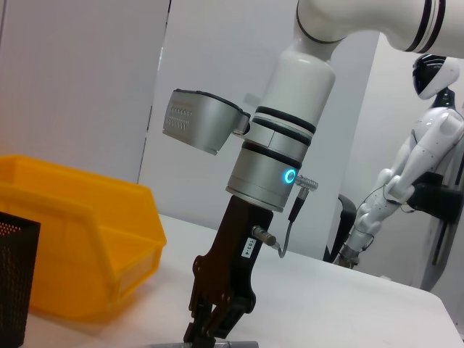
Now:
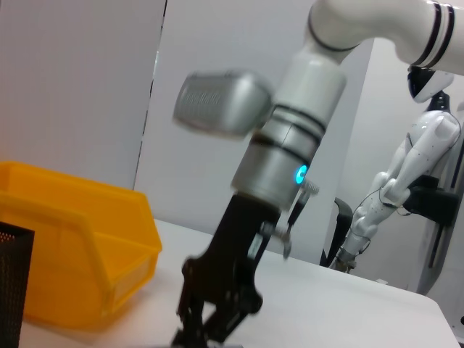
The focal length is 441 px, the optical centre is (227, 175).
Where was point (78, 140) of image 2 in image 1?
[83, 134]
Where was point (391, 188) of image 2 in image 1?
[395, 185]
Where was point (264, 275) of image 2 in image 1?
[266, 271]
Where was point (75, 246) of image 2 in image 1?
[81, 239]
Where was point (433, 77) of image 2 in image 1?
[439, 74]
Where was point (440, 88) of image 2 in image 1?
[445, 84]
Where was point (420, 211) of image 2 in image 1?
[424, 208]
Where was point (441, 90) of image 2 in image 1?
[446, 87]
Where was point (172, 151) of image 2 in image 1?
[176, 146]
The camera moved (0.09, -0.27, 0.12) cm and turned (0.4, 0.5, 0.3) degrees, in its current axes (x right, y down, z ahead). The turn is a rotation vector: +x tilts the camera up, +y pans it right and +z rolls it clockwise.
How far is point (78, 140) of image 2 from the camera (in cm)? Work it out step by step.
In image 1: (83, 134)
Lens distortion: small
Corrected for the turn = (83, 134) rotated by (-0.4, -0.5, -0.3) degrees = (79, 138)
Disparity in y = 138 - 140 = -2 px, too small to triangulate
Estimated depth ~ 70.2 cm
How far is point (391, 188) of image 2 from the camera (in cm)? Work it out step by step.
In image 1: (395, 185)
Lens distortion: small
Corrected for the turn = (395, 185) rotated by (-0.4, -0.5, -0.3) degrees = (391, 187)
Disparity in y = 187 - 188 = -1 px, too small to triangulate
Estimated depth ~ 187.1 cm
